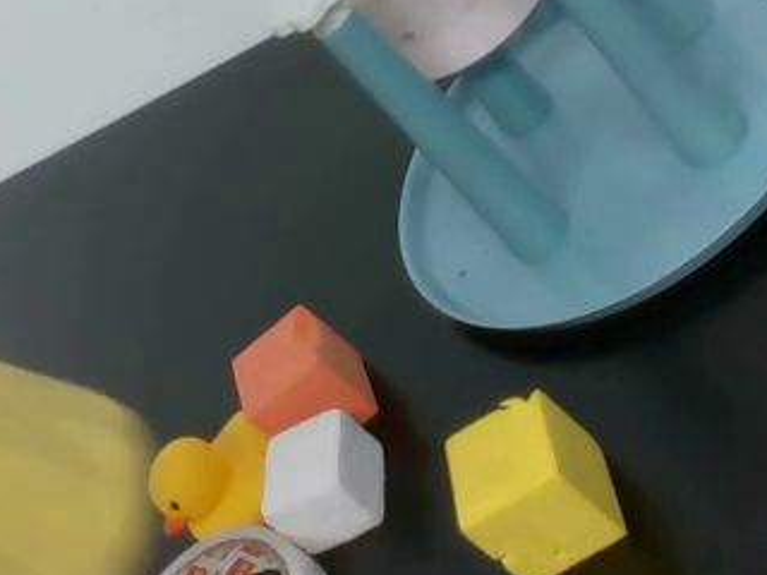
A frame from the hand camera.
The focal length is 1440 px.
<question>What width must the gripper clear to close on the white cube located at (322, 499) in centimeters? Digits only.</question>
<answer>4</answer>
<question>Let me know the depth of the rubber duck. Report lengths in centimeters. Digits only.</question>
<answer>52</answer>
